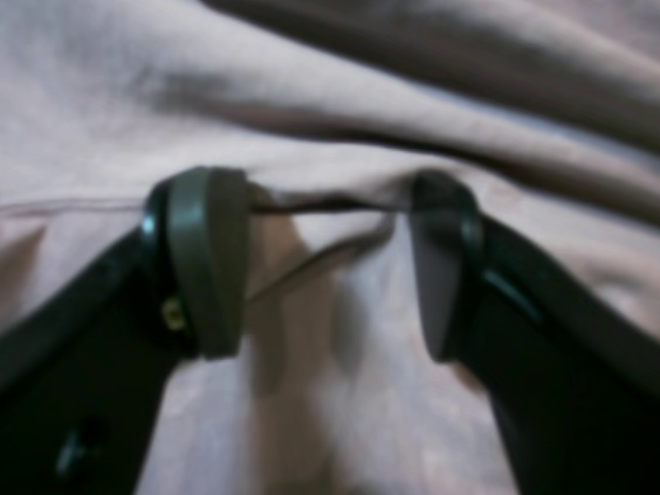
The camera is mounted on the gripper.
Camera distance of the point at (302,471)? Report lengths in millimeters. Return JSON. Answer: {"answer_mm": 116}
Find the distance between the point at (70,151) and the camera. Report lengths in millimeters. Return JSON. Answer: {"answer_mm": 113}
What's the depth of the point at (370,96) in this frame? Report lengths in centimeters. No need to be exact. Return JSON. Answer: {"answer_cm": 11}
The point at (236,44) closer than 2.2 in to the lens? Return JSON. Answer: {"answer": false}
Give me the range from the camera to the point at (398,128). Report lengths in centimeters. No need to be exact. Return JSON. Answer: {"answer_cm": 11}
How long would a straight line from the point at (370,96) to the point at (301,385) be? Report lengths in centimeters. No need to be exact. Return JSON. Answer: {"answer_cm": 7}
